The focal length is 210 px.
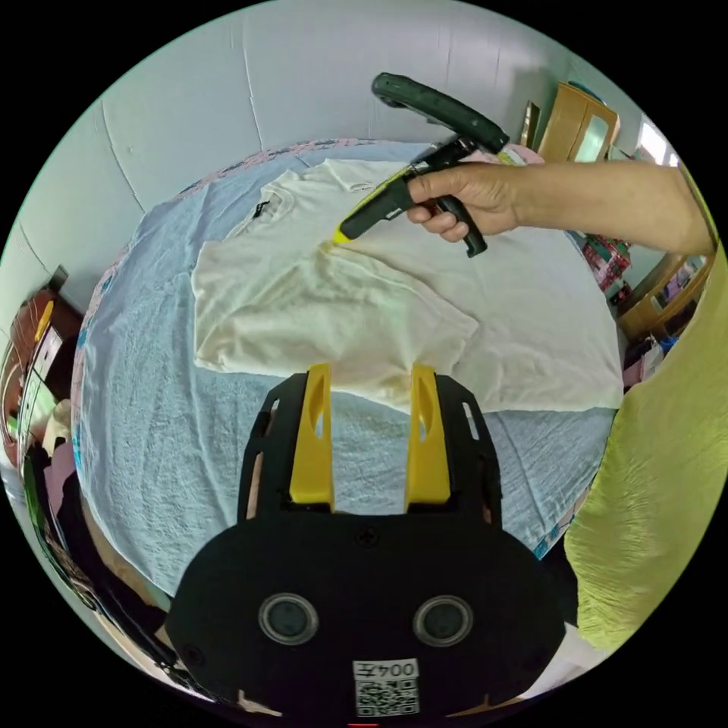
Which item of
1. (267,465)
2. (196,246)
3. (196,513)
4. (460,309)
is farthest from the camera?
(196,246)

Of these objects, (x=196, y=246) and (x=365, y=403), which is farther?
(x=196, y=246)

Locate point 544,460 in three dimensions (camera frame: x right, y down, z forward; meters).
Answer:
(0.220, 0.111, 0.192)

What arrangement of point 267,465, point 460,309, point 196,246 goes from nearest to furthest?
point 267,465
point 460,309
point 196,246

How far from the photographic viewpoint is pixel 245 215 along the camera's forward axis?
359mm

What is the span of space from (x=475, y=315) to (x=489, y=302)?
43 mm

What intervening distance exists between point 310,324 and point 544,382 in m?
0.303

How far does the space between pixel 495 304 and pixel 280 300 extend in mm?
301

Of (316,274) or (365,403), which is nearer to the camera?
(365,403)

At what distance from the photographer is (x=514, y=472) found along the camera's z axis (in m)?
0.190

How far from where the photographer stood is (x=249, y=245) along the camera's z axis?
0.991 ft

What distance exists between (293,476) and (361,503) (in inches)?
5.93

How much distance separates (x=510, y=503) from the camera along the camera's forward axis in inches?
6.94

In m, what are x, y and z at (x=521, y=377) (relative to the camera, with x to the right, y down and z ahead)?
(0.188, 0.009, 0.218)

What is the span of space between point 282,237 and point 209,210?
1.163ft

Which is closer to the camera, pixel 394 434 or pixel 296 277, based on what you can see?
pixel 394 434

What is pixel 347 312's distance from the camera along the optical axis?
0.252 meters

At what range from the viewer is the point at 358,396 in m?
0.220

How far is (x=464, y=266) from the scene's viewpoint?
295 mm

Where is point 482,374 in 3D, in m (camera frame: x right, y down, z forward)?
(0.132, 0.005, 0.219)

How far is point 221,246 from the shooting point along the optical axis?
0.295 metres

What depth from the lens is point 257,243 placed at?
1.000 ft

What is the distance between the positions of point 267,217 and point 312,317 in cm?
29.5
